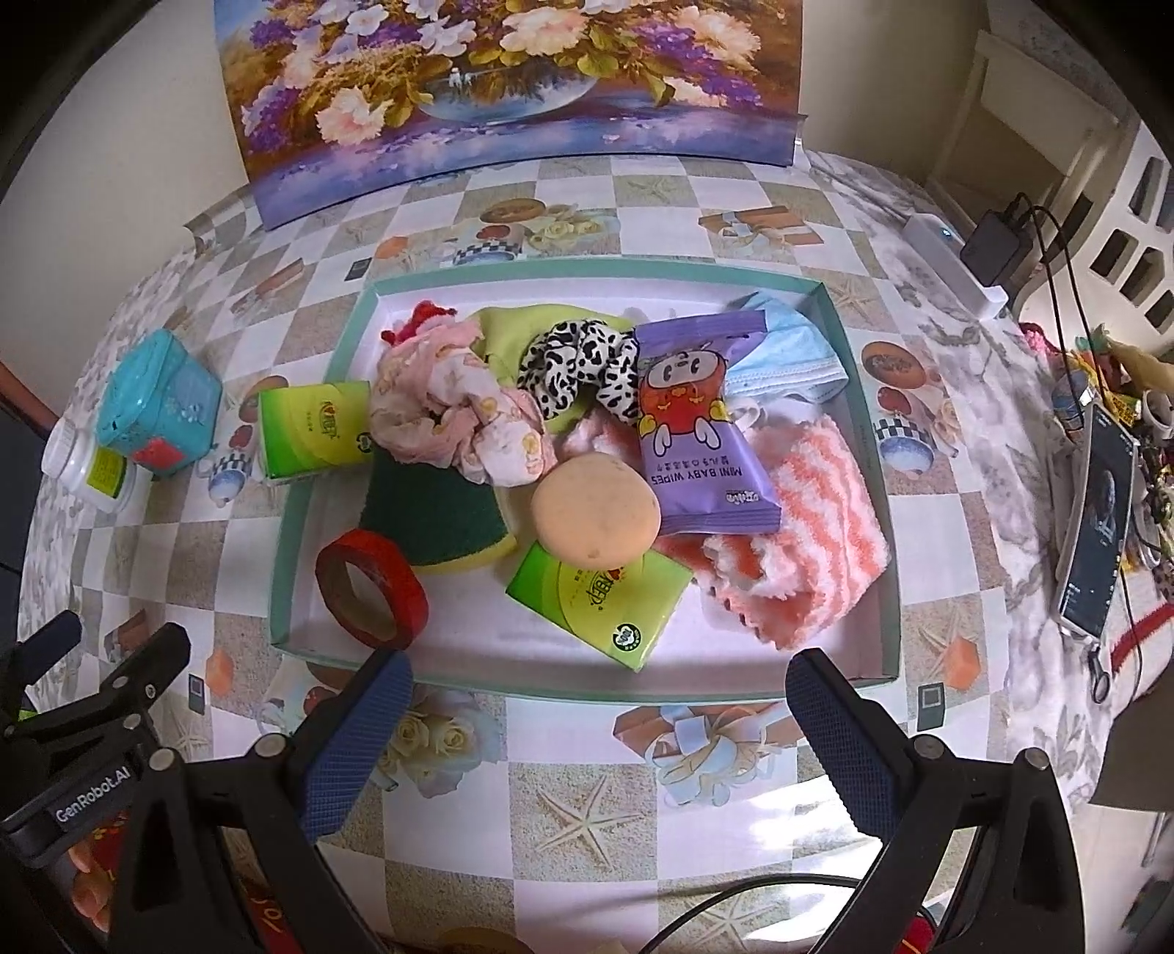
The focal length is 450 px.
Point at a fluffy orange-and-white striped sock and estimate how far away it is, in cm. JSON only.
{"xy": [800, 551], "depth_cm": 15.3}
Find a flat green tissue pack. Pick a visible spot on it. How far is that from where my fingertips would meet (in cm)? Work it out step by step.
Where the fingertips would meet: pixel (598, 640), depth ≈ 12.9 cm
Flat green tissue pack: pixel (599, 595), depth ≈ 17.6 cm
Ahead = object depth - fingertip depth = 17.6 - 12.9 = 4.7 cm
Right of the fingertips ≈ 0.0 cm
Down from the fingertips ≈ -0.5 cm
Straight-line distance = √(ahead² + right² + down²) = √(4.7² + 0.0² + (-0.5)²) = 4.7 cm
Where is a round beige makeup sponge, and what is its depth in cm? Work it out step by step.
Pixel: (595, 518)
Edges: (536, 532), (654, 494)
Apparent size = √((654 - 536)² + (532 - 494)²) = 124 px
Physical size ≈ 4.9 cm
Distance from the camera = focal length · physical size / apparent size = 450 · 4.9 / 124 = 17.8 cm
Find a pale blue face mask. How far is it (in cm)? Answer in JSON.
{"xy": [786, 360], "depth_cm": 21.2}
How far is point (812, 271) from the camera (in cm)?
27.1
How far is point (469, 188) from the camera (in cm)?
32.1
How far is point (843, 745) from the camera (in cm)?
7.3
